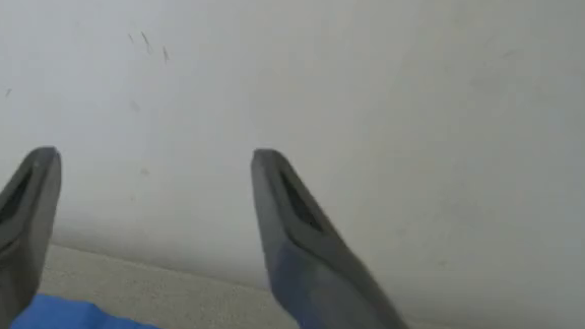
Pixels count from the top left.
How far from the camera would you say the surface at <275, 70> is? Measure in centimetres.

41.4 cm

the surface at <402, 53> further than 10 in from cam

Yes

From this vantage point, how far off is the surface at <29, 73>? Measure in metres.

0.435 m

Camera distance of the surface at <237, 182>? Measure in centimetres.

49.1 cm

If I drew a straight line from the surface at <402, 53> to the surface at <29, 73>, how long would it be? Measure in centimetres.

33.3 cm

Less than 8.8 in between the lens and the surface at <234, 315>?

No

